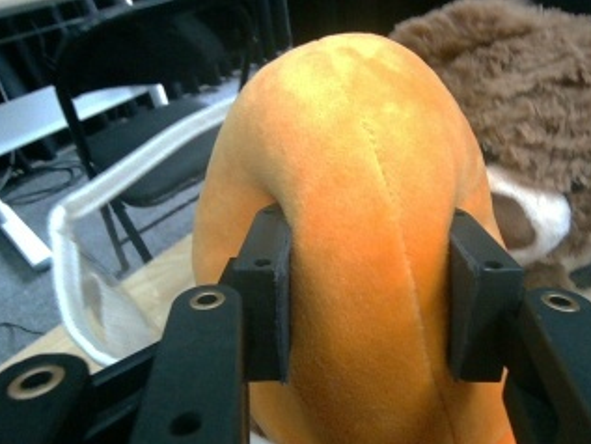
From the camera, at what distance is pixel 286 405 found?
94 mm

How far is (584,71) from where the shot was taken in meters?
0.157

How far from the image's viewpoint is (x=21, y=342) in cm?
120.8

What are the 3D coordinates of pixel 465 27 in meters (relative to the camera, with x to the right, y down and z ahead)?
(0.075, -0.086, 0.174)

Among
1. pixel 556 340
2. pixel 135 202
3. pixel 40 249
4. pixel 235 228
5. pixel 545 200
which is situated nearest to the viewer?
pixel 556 340

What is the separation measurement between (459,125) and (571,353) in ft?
0.214

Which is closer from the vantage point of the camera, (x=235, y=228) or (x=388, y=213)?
(x=388, y=213)

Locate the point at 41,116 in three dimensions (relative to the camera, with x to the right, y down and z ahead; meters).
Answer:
(-0.955, -0.398, 1.587)

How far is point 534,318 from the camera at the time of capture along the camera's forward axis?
6.6 centimetres

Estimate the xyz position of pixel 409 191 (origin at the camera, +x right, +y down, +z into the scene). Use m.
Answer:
(0.024, -0.006, 0.083)

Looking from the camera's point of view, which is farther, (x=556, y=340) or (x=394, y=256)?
(x=394, y=256)

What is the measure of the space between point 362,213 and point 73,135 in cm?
83.9

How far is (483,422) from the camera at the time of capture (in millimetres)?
88

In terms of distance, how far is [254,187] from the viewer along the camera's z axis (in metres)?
0.104

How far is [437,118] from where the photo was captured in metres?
0.094

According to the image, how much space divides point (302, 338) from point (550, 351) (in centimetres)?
4.7

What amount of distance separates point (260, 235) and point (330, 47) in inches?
1.99

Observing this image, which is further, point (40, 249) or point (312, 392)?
point (40, 249)

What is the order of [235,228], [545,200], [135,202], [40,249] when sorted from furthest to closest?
[40,249] > [135,202] > [545,200] > [235,228]

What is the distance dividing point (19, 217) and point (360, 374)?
1895mm

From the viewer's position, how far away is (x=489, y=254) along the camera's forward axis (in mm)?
78

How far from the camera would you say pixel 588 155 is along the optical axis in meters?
0.159

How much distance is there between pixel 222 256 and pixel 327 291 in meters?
0.047
